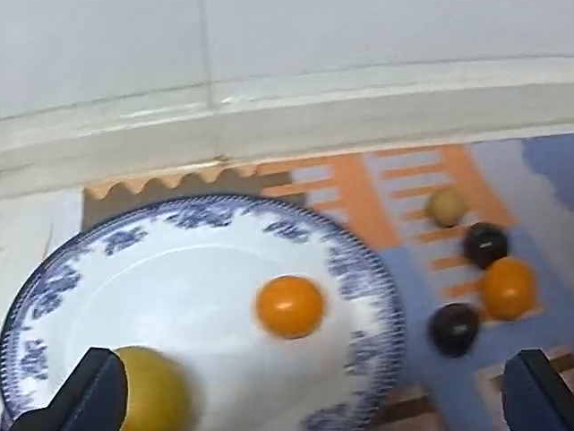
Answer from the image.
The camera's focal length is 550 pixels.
### To close the gap between the yellow-green fruit at (154, 401) and the orange fruit at (290, 305) by moving only the orange fruit at (290, 305), which way should the arm slide it in the image, right or left?
(A) right
(B) left
B

### Turn this picture through a full turn: is the blue-and-white plate at (71, 289) then on the right or left of it?
(A) left
(B) right
A

### Suppose wrapping paper unrolled sideways across the frame reached the orange fruit at (290, 305) first and the yellow-green fruit at (154, 401) second. Which edge, right or left, did it start at?
(A) left
(B) right
B

### Would turning the camera right swing it toward or away from the blue-and-white plate at (71, 289)?
(A) away from
(B) toward
A

